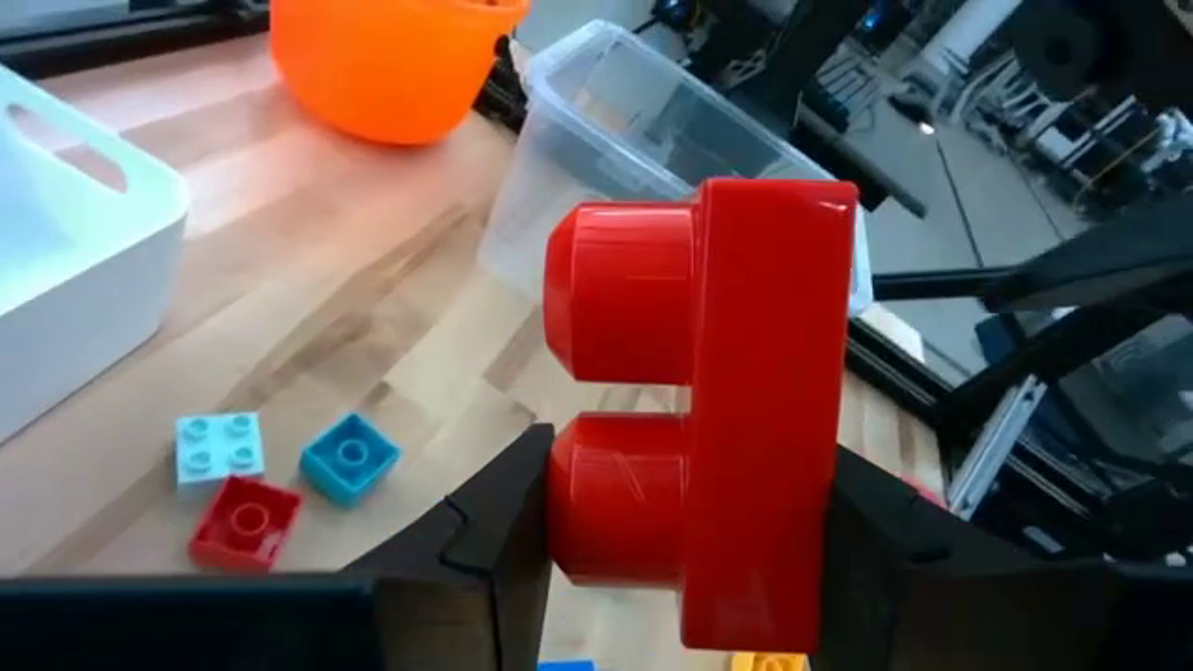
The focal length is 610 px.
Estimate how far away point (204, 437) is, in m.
0.259
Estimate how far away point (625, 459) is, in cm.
8.3
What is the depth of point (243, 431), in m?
0.268
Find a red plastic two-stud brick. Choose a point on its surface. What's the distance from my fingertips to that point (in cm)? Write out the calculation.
Where the fingertips would meet: at (657, 447), depth ≈ 11.0 cm
Red plastic two-stud brick: at (246, 522), depth ≈ 25.2 cm
Ahead = object depth - fingertip depth = 25.2 - 11.0 = 14.2 cm
Right of the fingertips ≈ -16.0 cm
Down from the fingertips ≈ 5.7 cm
Straight-line distance = √(ahead² + right² + down²) = √(14.2² + (-16.0)² + 5.7²) = 22.1 cm
